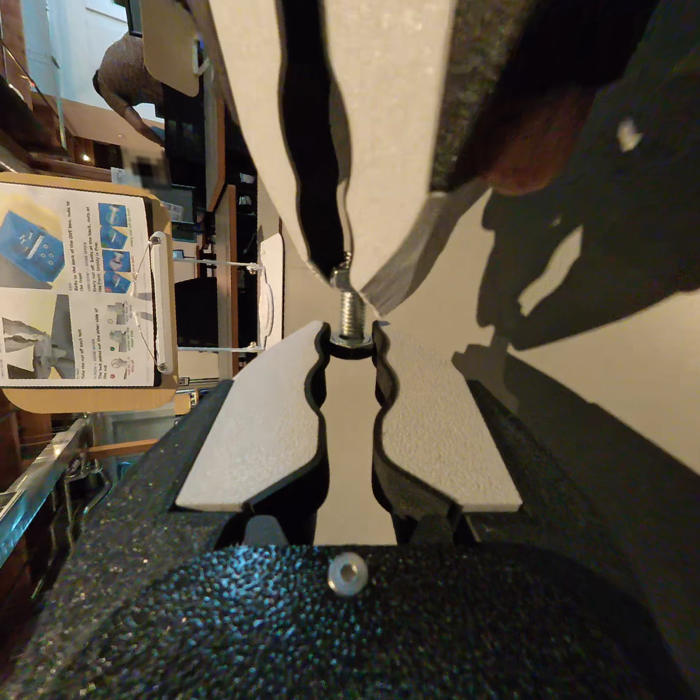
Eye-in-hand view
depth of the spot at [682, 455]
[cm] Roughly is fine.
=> approx. 9 centimetres
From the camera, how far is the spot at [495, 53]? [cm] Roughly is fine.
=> approx. 4 centimetres
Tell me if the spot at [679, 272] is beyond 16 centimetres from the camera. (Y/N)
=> N
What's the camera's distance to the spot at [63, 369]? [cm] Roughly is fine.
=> approx. 49 centimetres
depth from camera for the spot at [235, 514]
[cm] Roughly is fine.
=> approx. 6 centimetres
